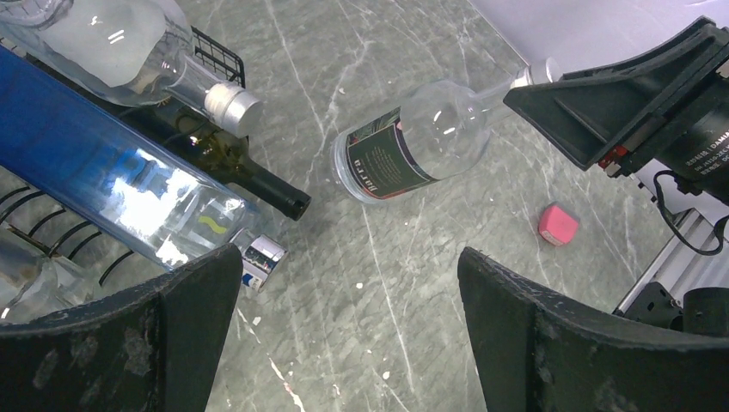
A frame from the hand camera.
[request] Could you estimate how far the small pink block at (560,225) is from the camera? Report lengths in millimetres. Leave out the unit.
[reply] 492
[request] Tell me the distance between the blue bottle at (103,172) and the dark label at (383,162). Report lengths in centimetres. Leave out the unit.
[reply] 21.1
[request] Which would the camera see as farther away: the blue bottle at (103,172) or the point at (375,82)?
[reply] point at (375,82)
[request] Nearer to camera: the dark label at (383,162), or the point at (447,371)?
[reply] dark label at (383,162)
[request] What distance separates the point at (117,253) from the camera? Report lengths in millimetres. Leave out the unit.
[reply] 356
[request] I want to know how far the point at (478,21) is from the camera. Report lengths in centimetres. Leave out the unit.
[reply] 65.5
